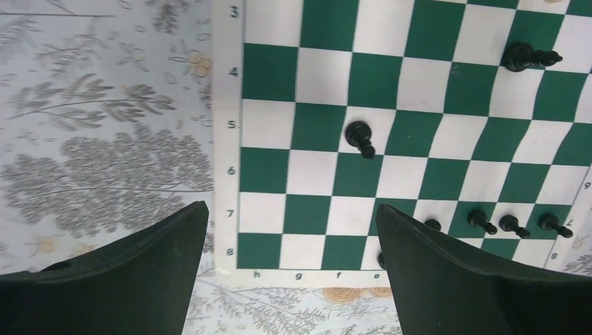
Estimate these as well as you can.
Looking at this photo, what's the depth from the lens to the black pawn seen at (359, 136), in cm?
21.5
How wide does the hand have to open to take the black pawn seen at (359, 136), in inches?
0.6
